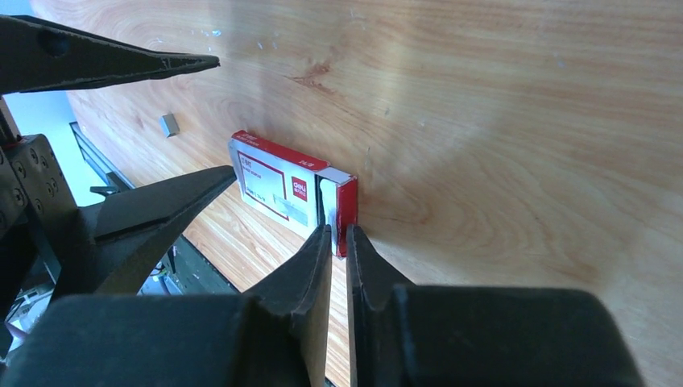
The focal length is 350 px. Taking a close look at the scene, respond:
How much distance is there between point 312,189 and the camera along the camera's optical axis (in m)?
0.148

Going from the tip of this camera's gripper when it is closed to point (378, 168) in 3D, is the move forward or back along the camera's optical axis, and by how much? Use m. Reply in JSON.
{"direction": "back", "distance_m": 0.018}

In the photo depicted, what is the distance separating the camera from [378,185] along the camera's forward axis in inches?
5.29

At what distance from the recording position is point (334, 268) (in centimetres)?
17.9

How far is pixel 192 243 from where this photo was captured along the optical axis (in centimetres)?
35.8

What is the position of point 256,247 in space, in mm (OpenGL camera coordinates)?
(-57, -39, -241)

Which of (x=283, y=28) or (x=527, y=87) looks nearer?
(x=527, y=87)

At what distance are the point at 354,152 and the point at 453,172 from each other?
42mm

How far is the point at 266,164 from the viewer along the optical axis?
167 millimetres

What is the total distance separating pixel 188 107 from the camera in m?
0.235

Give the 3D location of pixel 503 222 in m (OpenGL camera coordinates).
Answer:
(0.050, -0.009, -0.103)

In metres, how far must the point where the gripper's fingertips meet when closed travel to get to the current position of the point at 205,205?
0.066

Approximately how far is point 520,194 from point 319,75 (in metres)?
0.084

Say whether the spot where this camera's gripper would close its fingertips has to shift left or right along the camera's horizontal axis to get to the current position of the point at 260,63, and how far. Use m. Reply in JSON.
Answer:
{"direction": "left", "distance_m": 0.030}

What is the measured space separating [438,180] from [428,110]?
2.3cm

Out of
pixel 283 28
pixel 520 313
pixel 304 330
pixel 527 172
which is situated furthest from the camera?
pixel 283 28

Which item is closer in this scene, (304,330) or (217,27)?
(304,330)

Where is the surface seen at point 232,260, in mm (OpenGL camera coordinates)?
(-88, -57, -287)

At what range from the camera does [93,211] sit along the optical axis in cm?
16.6

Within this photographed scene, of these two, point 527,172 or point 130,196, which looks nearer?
point 527,172

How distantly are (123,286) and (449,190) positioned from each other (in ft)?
0.407

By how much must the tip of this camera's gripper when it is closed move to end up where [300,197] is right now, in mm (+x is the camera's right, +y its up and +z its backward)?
(-11, 15, -7)

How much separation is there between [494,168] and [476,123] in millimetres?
14

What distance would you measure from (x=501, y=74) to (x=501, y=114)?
0.034 feet

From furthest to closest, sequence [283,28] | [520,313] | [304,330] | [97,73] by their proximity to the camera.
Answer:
[283,28], [97,73], [304,330], [520,313]

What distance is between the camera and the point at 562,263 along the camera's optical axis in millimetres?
95

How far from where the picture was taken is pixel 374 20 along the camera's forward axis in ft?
0.356
